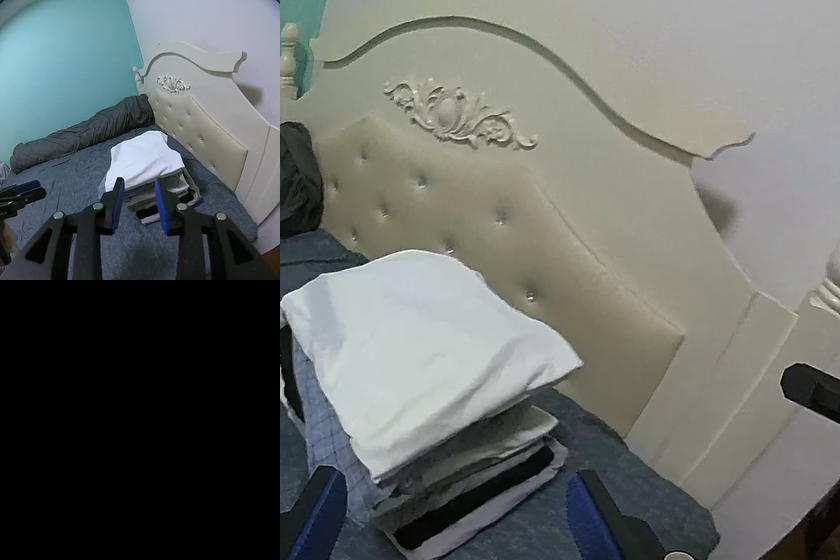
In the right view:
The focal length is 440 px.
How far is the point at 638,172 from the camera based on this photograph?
25.79 inches

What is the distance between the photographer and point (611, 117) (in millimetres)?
650

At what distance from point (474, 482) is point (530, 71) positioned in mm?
639

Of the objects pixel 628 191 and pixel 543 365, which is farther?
pixel 628 191

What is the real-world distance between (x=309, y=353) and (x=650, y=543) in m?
0.401

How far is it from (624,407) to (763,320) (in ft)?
0.946

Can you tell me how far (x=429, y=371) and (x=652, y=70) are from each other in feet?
2.040

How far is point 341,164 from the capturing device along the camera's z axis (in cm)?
95.2

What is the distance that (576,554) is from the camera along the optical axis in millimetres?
505

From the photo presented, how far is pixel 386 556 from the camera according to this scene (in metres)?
0.427

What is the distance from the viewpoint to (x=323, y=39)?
0.899 metres

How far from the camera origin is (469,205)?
804 mm

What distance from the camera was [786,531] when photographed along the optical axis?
27.60 inches

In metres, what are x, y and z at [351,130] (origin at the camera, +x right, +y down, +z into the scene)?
(-0.466, -0.375, 0.917)

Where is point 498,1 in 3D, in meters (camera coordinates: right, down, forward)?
(-0.073, -0.504, 0.666)

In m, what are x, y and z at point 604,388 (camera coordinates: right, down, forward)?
(0.081, 0.185, 0.745)

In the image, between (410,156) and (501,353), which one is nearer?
(501,353)

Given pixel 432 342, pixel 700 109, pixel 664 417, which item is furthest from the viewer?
pixel 664 417

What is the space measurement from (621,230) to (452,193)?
0.338 m

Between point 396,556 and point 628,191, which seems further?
point 628,191

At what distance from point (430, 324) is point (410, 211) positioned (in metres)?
0.511

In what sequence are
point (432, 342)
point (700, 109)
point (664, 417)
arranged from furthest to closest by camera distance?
point (664, 417), point (700, 109), point (432, 342)

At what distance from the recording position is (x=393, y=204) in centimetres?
89.7
